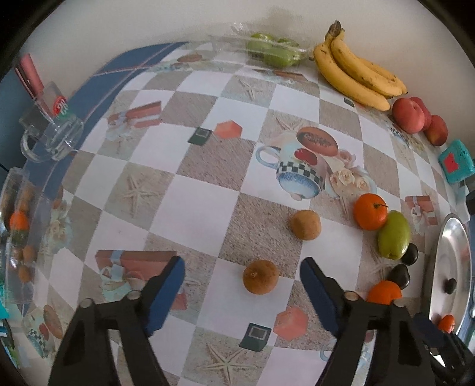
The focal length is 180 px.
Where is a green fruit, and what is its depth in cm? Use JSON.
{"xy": [394, 233], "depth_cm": 12.5}
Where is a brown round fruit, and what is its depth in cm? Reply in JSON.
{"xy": [261, 274], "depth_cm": 12.1}
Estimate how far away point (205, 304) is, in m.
0.13
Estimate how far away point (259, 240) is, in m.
0.15
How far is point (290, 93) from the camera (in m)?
0.21
